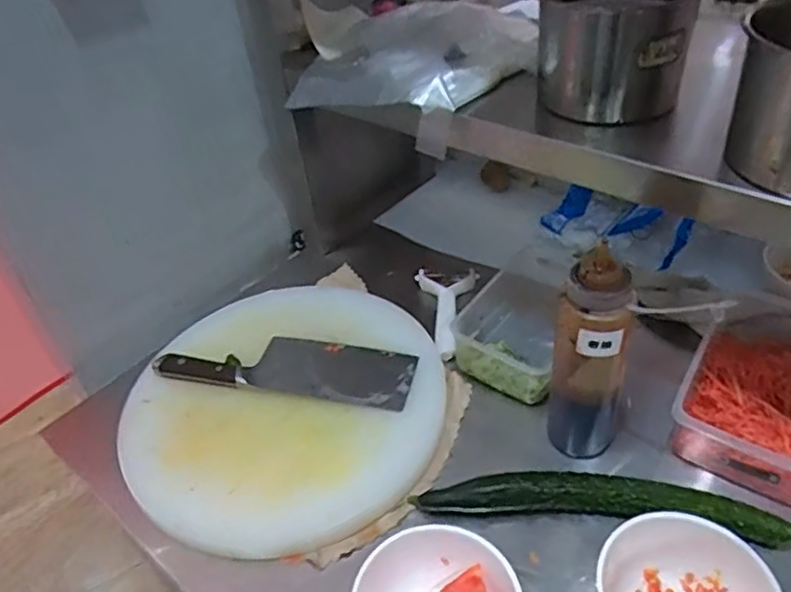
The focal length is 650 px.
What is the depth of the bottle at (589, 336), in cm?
61.9
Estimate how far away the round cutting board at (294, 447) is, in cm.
76.3
